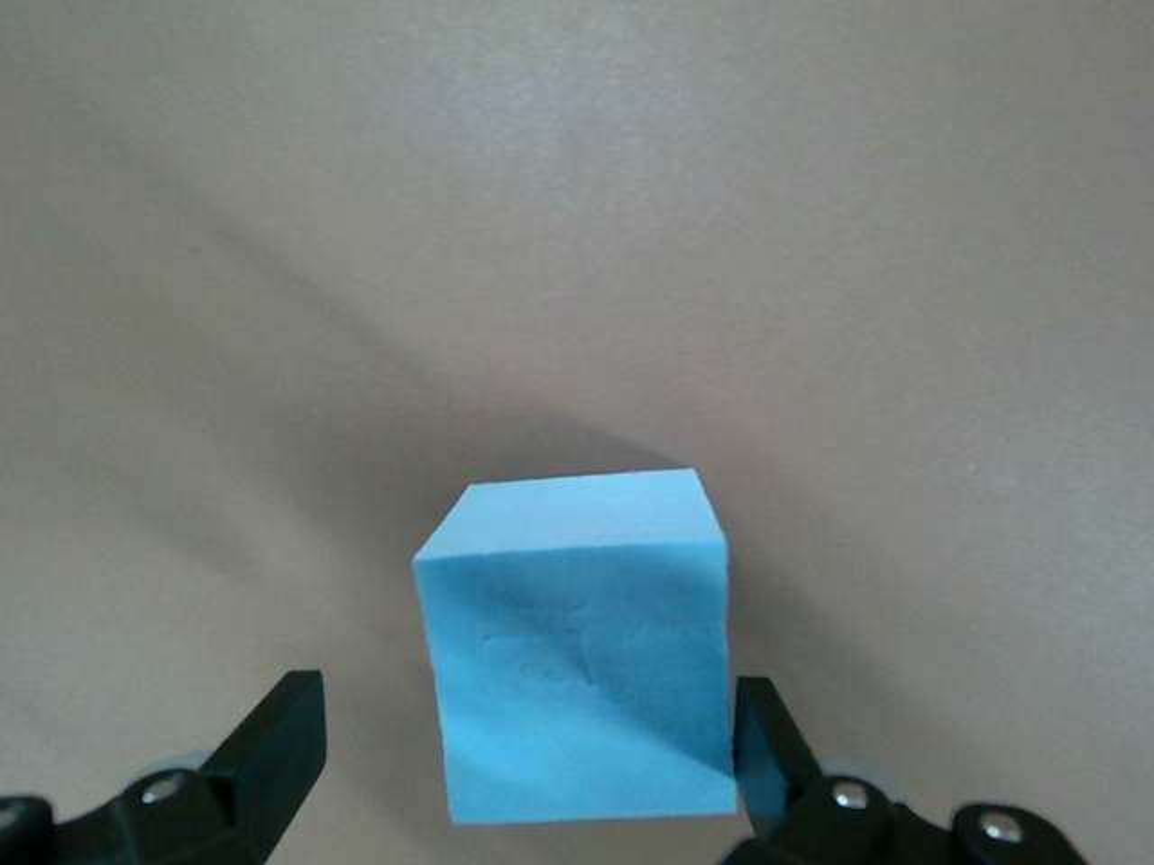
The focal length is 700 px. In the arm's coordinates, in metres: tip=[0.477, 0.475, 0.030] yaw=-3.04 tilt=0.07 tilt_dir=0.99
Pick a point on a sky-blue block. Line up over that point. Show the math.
Sky-blue block: at (574, 593)
Spot straight below the gripper: (535, 689)
Gap right in the image: about 0.010 m
Gap up in the image: about 0.033 m
Image right, in the arm's axes = (cos(yaw), sin(yaw)) = (cos(-3.04), sin(-3.04)) = (-0.995, -0.101)
Image up, in the arm's axes = (-sin(yaw), cos(yaw)) = (0.101, -0.995)
Move = gap right * image right + gap up * image up = 0.010 * (-0.995, -0.101) + 0.033 * (0.101, -0.995) = (-0.007, -0.034) m
Goal = tip + move = (0.477, 0.475) + (-0.007, -0.034) = (0.470, 0.441) m
Distance to move = sqrt((-0.007)^2 + (-0.034)^2) = 0.035 m
Lined up before moving (within 0.02 m)? 0.035 >= 0.02, so no
